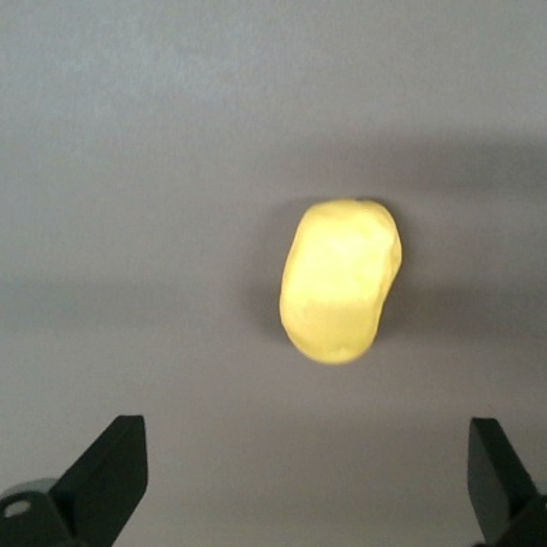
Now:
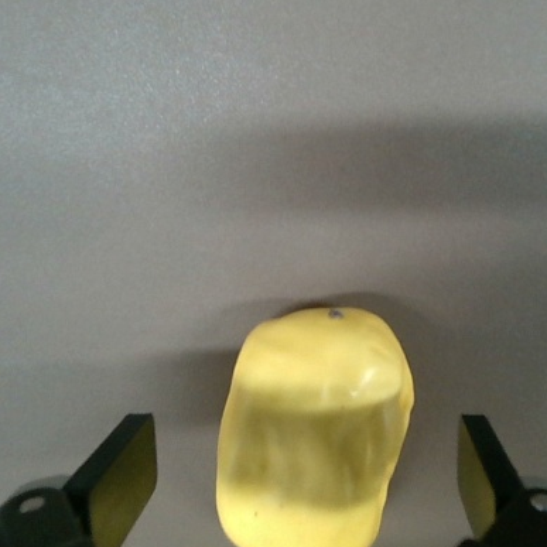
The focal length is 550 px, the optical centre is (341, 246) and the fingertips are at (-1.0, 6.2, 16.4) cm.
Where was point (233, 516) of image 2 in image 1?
[290, 311]
